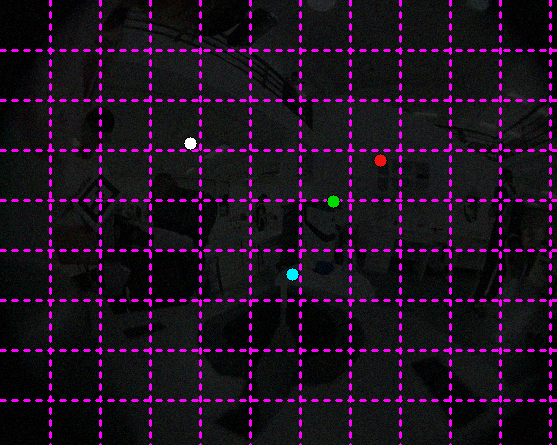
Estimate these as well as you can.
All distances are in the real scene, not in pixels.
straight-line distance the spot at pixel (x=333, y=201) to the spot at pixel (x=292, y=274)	2.4 meters
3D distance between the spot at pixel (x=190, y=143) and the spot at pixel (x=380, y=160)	4.4 meters
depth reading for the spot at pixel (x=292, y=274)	0.7 meters
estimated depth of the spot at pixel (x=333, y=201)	2.7 meters
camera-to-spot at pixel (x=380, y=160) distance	1.9 meters
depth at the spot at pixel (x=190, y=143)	2.8 meters
